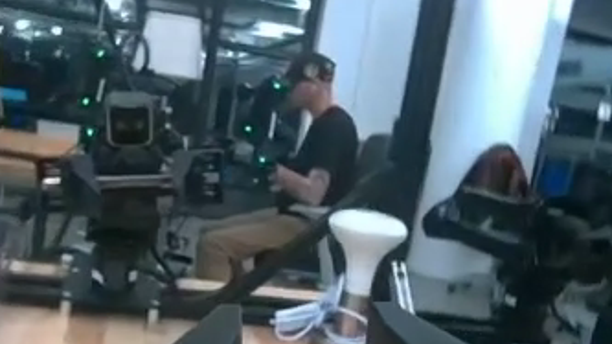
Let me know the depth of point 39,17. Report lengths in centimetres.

390.3

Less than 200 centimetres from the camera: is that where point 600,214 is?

Yes.

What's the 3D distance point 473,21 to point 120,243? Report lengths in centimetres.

444.8

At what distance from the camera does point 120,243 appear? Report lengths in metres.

0.720

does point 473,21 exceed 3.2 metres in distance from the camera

Yes.

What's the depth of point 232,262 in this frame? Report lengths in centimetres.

247.0

